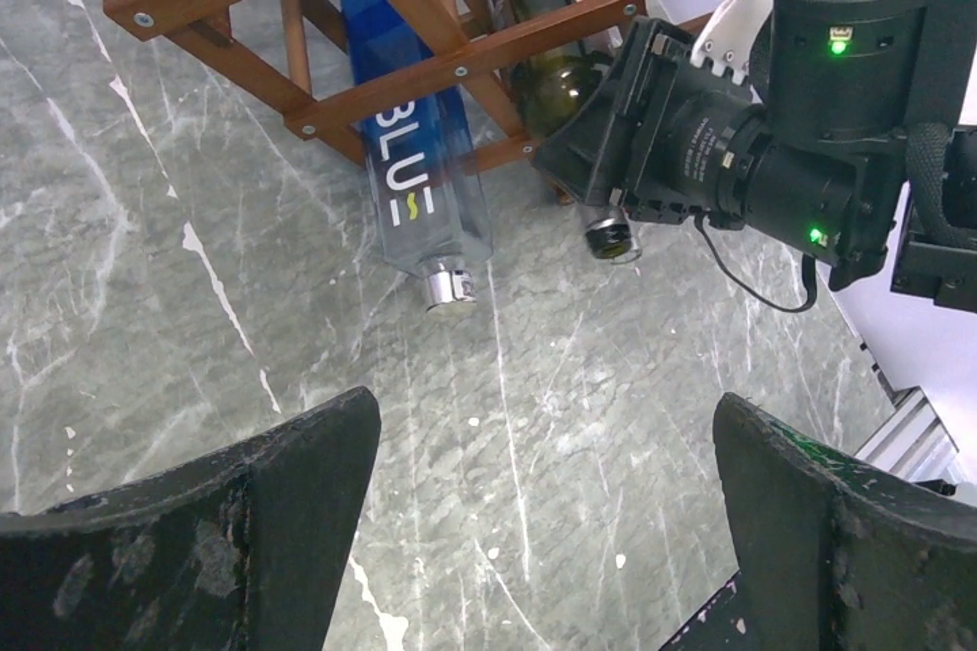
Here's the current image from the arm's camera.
In this wrist-cam shot, is the bottle at x=428, y=197 on the left or the right side of the fingers? left
Along the line the hand is pointing, how far ahead of the fingertips does the bottle at x=428, y=197 lie? (in inches) about 8.6 in
